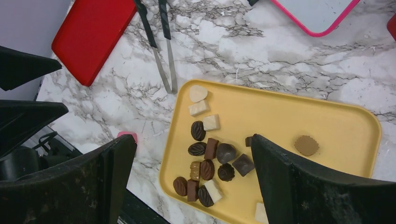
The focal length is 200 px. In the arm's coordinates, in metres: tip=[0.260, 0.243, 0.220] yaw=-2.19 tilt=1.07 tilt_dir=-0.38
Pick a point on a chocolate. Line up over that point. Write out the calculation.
Chocolate: at (226, 153)
Going straight down, the gripper lands at: (245, 141)
Error right in the picture ≈ -0.027 m
Error up in the picture ≈ -0.018 m
Picture right, in the arm's axes = (cos(yaw), sin(yaw)) = (cos(-2.19), sin(-2.19)) = (-0.580, -0.814)
Picture up, in the arm's axes = (-sin(yaw), cos(yaw)) = (0.814, -0.580)
Move = error right · picture right + error up · picture up = -0.027 · (-0.580, -0.814) + (-0.018) · (0.814, -0.580) = (0.001, 0.032) m
Target = tip + move = (0.260, 0.243) + (0.001, 0.032) = (0.261, 0.275) m
Distance to move = √(0.001² + 0.032²) = 0.032 m
Already lined up (within 0.02 m)? 0.032 ≥ 0.02, so no
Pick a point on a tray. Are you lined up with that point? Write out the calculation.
Tray: at (280, 116)
Going straight down, the gripper lands at: (245, 141)
Error right in the picture ≈ 0.055 m
Error up in the picture ≈ 0.037 m
Picture right, in the arm's axes = (cos(yaw), sin(yaw)) = (cos(-2.19), sin(-2.19)) = (-0.580, -0.814)
Picture up, in the arm's axes = (-sin(yaw), cos(yaw)) = (0.814, -0.580)
Move = error right · picture right + error up · picture up = 0.055 · (-0.580, -0.814) + 0.037 · (0.814, -0.580) = (-0.002, -0.066) m
Target = tip + move = (0.260, 0.243) + (-0.002, -0.066) = (0.258, 0.177) m
Distance to move = √((-0.002)² + (-0.066)²) = 0.066 m
Lined up (within 0.02 m)? 0.066 ≥ 0.02, so no
